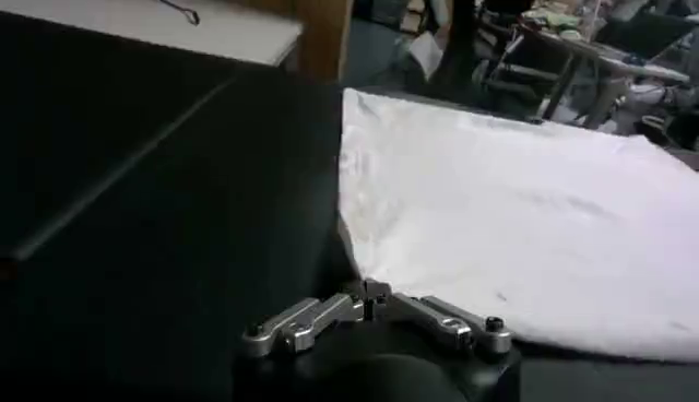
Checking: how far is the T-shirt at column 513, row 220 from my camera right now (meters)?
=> Approx. 0.374 meters
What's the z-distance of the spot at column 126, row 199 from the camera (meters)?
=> Approx. 0.313 meters
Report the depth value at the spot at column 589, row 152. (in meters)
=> Approx. 0.565 meters
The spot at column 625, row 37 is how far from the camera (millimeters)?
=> Approx. 1769 millimeters
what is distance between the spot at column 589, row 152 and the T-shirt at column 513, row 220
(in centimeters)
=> Approx. 29.9 centimeters
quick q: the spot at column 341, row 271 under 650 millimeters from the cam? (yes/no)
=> Yes
